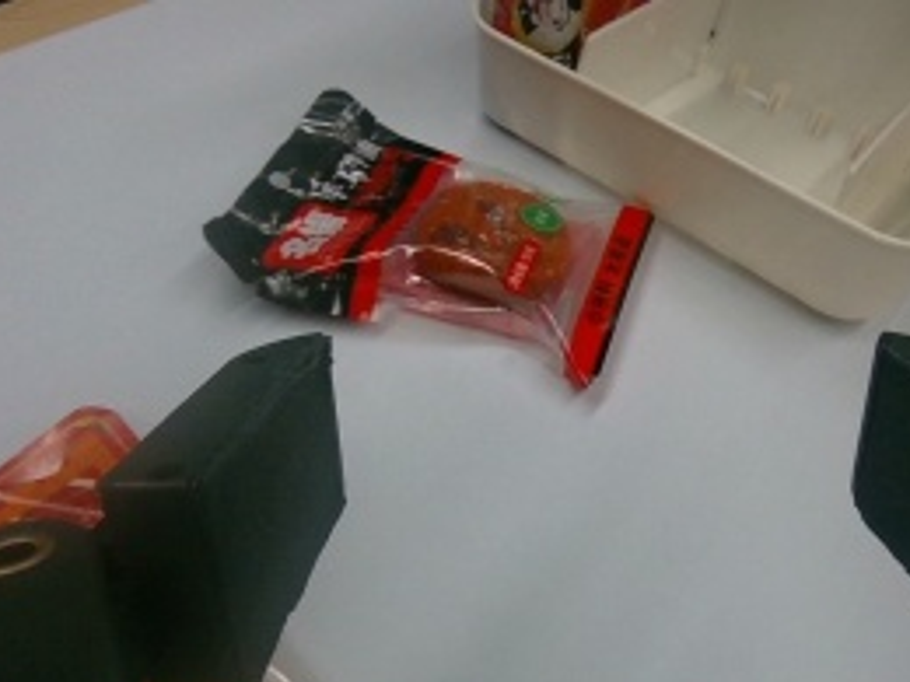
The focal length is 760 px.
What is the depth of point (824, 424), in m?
0.286
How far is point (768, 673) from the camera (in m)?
0.225
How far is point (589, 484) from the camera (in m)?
0.256
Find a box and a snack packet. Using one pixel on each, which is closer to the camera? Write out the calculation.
Box: at (806, 124), depth: about 39.4 cm
Snack packet: at (369, 222), depth: about 29.4 cm
Comparison: 29.4 < 39.4
Closer: snack packet
